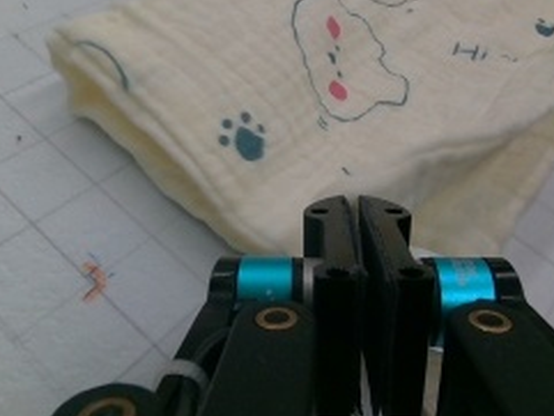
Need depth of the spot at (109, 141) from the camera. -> 6.1 inches
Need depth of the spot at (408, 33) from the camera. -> 7.9 inches
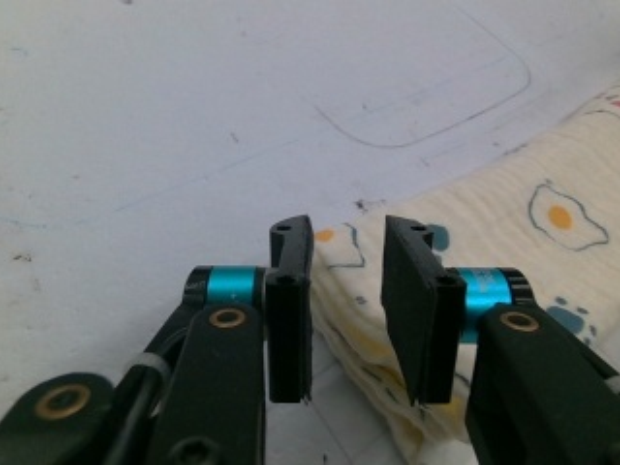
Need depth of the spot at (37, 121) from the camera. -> 6.0 inches
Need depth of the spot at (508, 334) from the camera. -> 2.6 inches
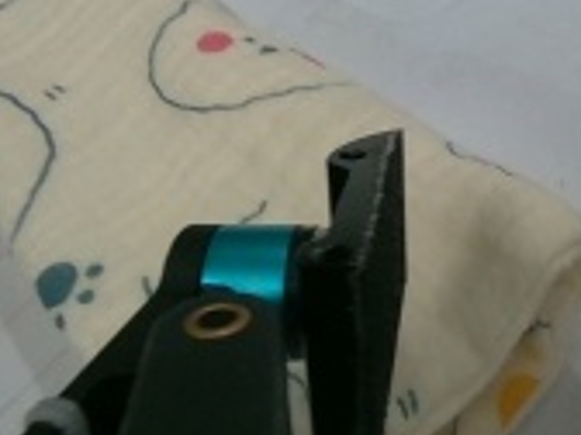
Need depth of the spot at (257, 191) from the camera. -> 5.6 inches
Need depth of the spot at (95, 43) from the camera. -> 7.5 inches
